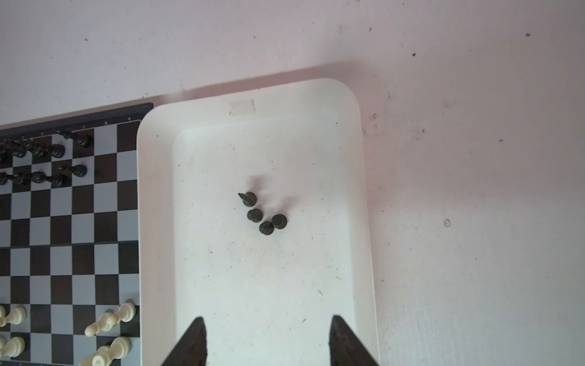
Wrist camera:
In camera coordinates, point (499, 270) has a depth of 20.6 cm.
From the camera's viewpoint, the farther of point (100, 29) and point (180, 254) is point (100, 29).
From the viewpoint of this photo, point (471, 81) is 22.1 cm away.
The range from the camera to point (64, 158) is 23.1 cm.
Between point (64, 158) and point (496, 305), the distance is 41.1 cm.
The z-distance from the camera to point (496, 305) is 20.4 cm.
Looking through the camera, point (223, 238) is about 22.5 cm away.
